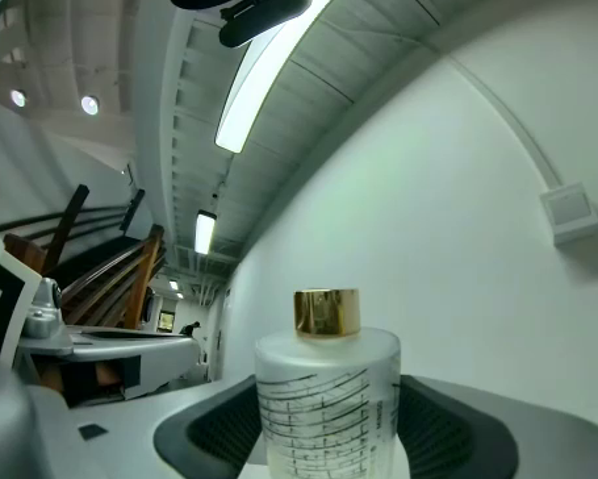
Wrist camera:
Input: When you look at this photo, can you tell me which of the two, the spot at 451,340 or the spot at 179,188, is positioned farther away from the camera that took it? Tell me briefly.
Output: The spot at 179,188 sits farther back.
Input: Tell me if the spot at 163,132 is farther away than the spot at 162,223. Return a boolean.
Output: False
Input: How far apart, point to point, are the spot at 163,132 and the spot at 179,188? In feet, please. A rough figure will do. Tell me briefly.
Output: That's roughly 3 feet.
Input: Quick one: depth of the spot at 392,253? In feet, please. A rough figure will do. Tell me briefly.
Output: 2 feet.
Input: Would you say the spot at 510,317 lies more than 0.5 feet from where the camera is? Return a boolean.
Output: True
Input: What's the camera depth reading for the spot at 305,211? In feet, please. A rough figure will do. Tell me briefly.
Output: About 4 feet.
